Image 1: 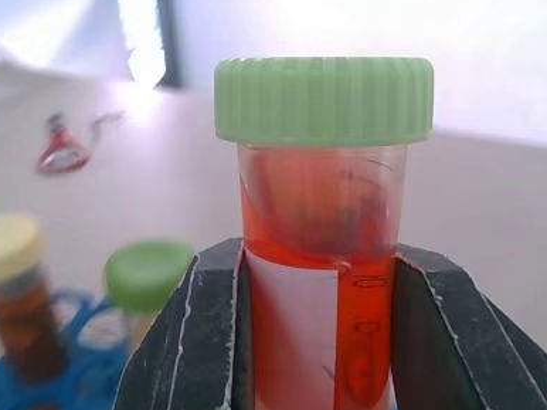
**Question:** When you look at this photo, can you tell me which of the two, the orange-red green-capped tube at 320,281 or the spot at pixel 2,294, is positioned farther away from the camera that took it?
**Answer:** spot at pixel 2,294

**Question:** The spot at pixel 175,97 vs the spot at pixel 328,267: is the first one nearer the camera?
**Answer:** no

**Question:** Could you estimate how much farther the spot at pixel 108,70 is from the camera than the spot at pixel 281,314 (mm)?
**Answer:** 973

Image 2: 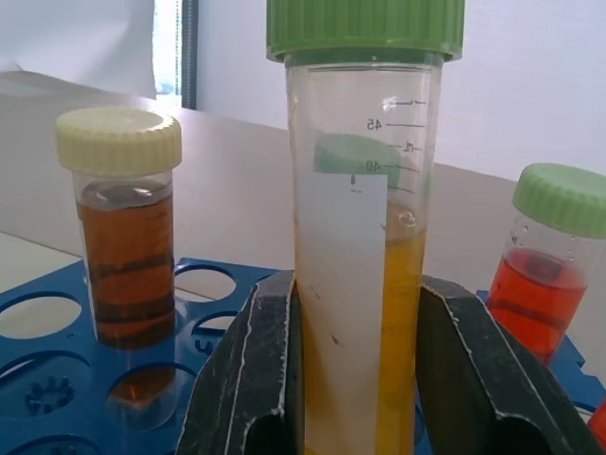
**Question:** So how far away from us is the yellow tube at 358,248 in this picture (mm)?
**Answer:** 75

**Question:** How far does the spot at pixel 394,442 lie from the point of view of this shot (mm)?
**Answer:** 87

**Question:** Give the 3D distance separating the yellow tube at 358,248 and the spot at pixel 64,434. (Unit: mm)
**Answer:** 96

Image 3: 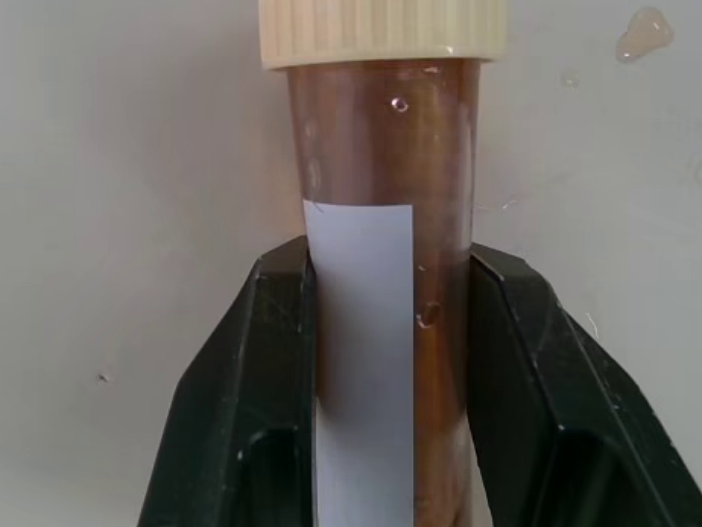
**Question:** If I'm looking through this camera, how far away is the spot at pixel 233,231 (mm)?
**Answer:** 103

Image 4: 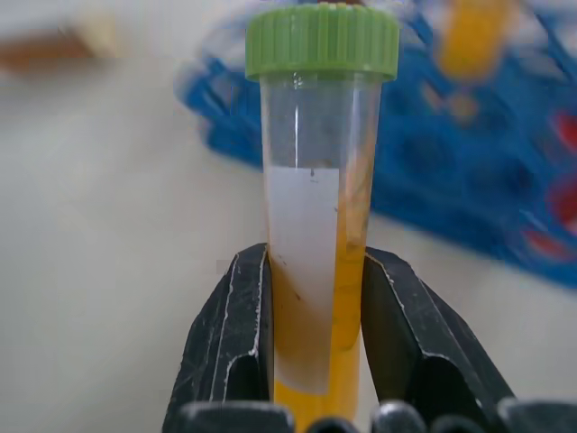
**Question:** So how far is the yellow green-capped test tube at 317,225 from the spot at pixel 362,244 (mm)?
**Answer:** 14

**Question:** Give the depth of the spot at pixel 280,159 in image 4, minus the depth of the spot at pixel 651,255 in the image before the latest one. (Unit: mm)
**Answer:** -39

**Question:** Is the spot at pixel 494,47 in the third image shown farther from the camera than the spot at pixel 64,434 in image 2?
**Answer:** no

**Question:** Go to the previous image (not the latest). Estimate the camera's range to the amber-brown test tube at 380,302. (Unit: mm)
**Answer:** 77

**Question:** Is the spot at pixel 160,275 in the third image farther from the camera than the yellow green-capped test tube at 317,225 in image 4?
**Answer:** yes

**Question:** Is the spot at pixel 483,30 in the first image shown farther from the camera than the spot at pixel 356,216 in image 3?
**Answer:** yes

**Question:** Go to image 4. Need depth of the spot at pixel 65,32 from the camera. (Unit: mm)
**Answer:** 282

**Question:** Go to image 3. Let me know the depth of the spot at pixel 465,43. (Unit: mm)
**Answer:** 70

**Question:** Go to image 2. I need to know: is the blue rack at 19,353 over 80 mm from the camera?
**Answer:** yes

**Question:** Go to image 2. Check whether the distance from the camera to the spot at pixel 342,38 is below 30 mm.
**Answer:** no

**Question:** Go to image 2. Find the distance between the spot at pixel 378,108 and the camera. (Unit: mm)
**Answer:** 71

